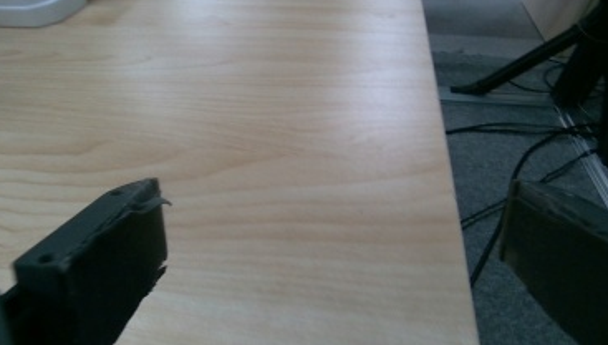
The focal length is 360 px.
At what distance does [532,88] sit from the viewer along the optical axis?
128.8cm

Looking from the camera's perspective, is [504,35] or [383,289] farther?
[504,35]

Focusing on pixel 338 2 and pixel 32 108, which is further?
pixel 338 2

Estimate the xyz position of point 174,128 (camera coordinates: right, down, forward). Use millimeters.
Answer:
(-79, -27, 219)

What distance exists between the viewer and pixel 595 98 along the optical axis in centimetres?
122.1

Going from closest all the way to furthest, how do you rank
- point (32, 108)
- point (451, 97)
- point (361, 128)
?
point (361, 128) < point (32, 108) < point (451, 97)

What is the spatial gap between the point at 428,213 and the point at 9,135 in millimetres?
250

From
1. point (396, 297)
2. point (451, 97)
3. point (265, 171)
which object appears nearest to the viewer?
point (396, 297)

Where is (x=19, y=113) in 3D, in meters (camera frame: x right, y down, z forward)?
(-0.188, -0.039, 0.235)

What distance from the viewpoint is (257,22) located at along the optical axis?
315 millimetres

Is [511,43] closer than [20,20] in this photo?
No

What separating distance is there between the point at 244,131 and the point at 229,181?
3.9cm

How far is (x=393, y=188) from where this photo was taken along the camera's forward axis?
0.181 metres

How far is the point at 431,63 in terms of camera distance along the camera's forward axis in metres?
0.261

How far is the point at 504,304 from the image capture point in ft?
2.509

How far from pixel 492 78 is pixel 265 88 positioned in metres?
1.228

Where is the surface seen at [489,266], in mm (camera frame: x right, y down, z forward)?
(427, 215, 826)

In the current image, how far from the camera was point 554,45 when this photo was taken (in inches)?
43.53

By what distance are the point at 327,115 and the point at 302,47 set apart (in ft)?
0.293

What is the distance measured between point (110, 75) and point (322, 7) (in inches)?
7.56

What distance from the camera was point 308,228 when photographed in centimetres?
16.7

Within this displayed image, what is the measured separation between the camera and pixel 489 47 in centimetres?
153.0
